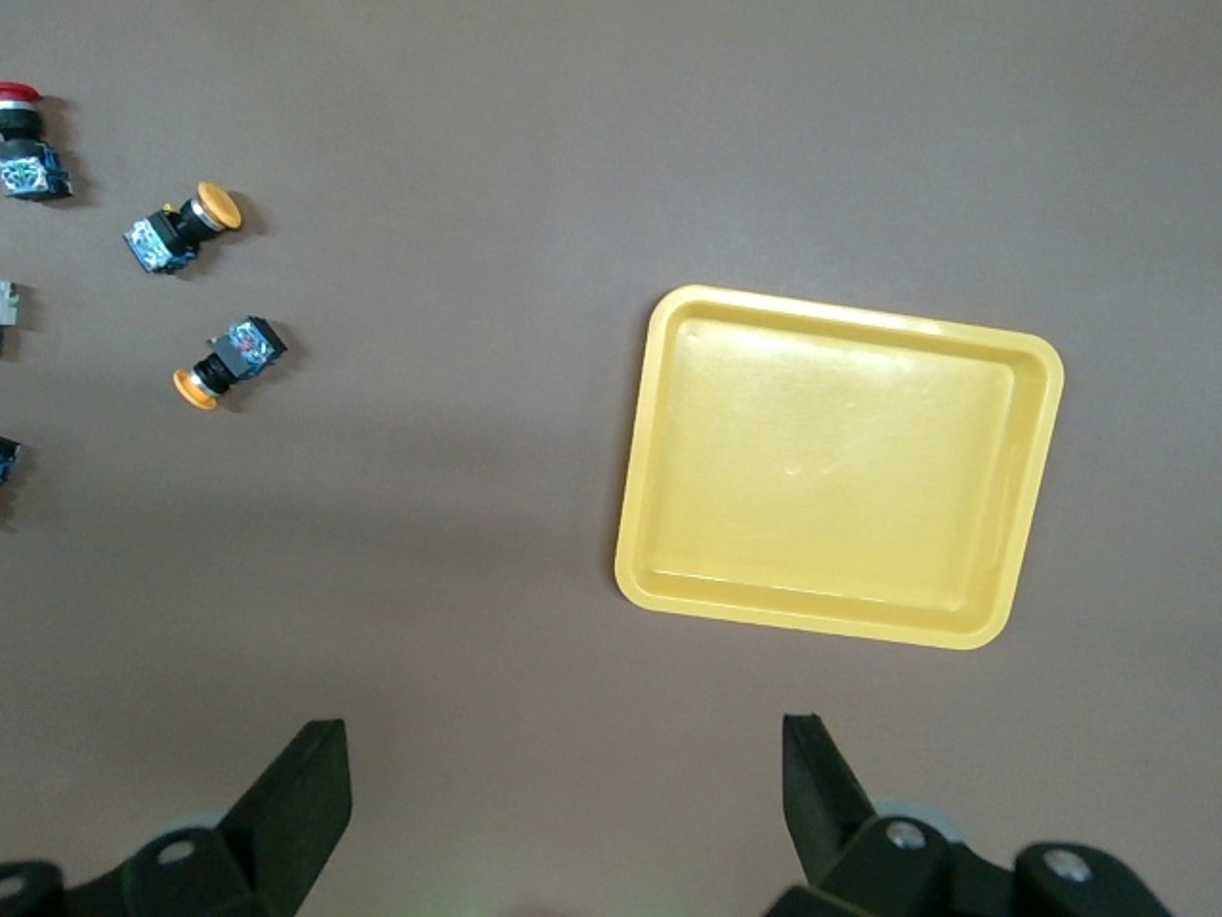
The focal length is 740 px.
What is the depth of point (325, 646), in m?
0.641
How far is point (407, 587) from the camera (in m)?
0.632
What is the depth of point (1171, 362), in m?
0.604
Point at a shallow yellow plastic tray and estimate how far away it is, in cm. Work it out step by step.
Position in the image: (837, 463)
Endpoints: (632, 441), (1035, 499)
Size in the image = sqrt((1035 - 632)**2 + (499 - 441)**2) = 407 px
Actual size ~ 33.3 cm
Distance from the camera = focal length * actual size / size in the image = 740 * 33.3 / 407 = 60.5 cm
